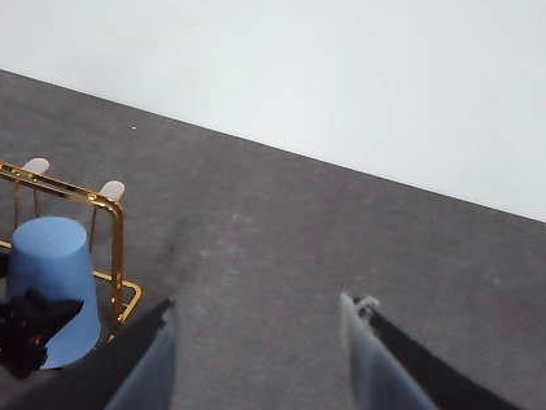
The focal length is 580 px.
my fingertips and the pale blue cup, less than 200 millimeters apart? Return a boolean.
false
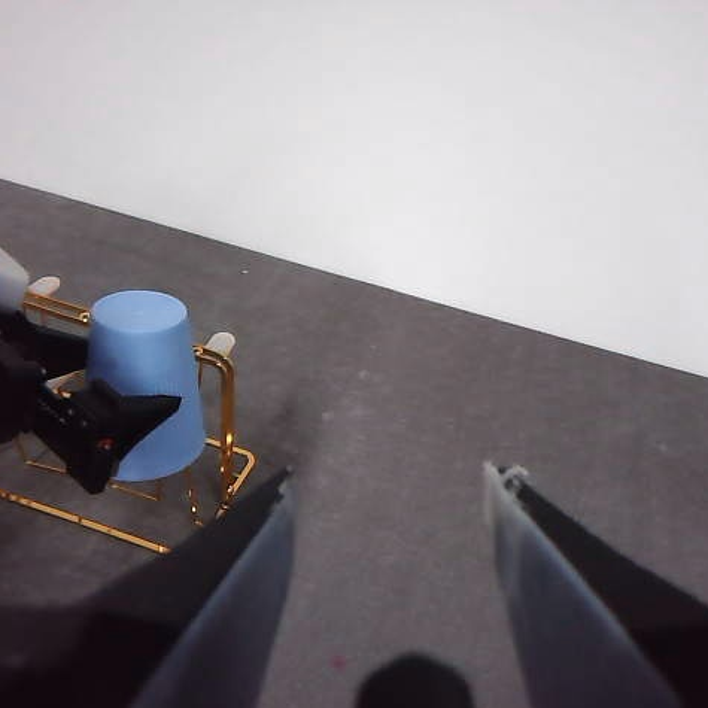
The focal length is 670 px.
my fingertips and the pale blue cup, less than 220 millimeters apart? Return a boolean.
false
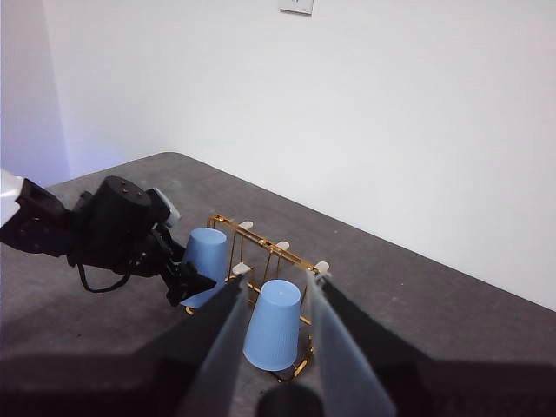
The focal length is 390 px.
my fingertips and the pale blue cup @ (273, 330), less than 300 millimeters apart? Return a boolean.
false
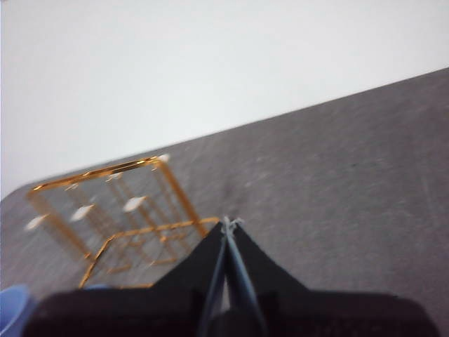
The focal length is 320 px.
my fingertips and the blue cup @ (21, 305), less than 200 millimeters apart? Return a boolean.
false
